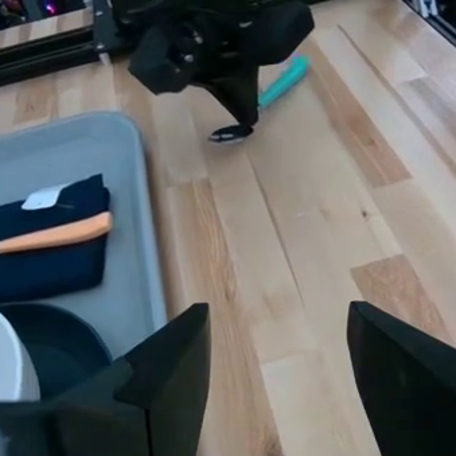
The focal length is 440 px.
From the end effector fingertips to the cream handle at (86, 229) it is 12.2 inches.
